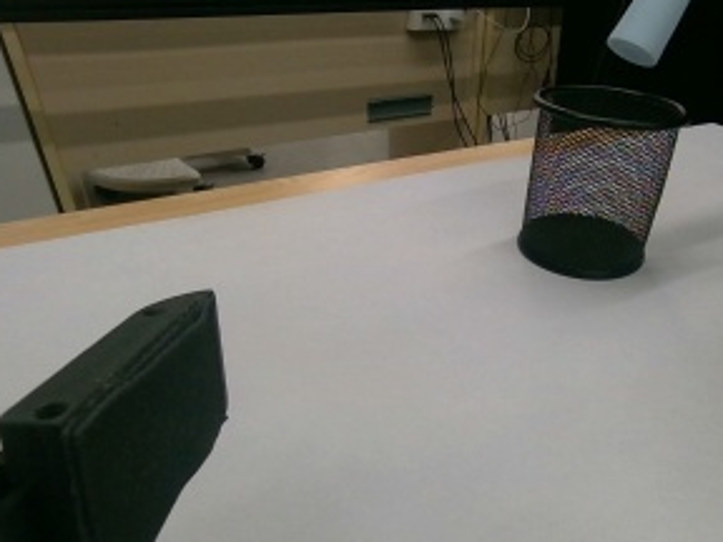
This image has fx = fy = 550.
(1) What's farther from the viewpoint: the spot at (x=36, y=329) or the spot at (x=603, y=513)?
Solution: The spot at (x=36, y=329).
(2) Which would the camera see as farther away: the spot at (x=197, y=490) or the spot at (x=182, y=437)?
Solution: The spot at (x=197, y=490).
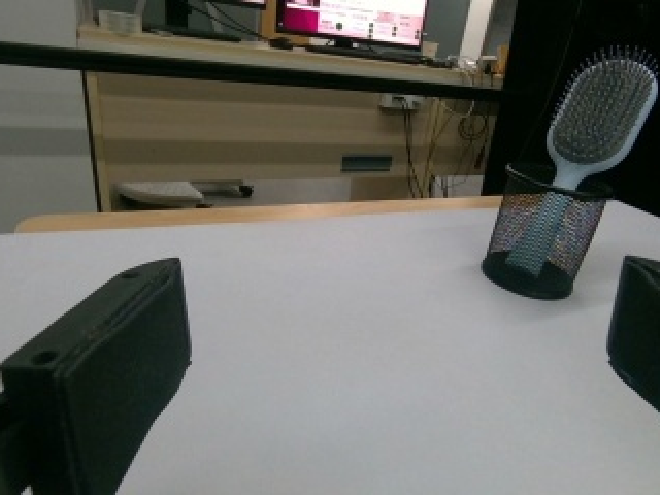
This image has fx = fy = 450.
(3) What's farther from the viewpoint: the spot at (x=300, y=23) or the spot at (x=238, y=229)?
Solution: The spot at (x=300, y=23).
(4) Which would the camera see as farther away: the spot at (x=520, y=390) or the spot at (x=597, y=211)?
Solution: The spot at (x=597, y=211).
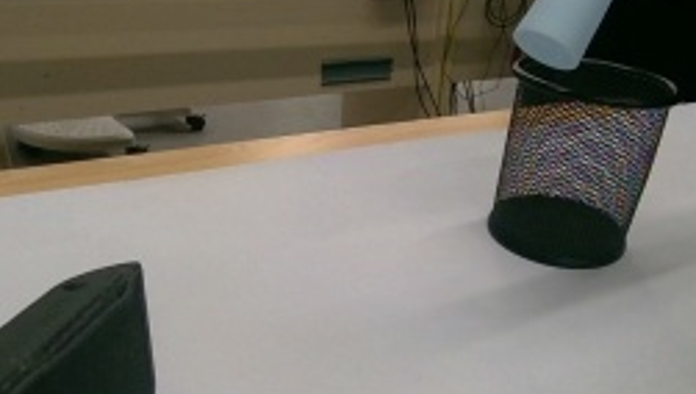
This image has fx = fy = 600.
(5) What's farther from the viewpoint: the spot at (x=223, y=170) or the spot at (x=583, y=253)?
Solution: The spot at (x=223, y=170).
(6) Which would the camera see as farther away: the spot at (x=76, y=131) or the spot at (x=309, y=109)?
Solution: The spot at (x=309, y=109).
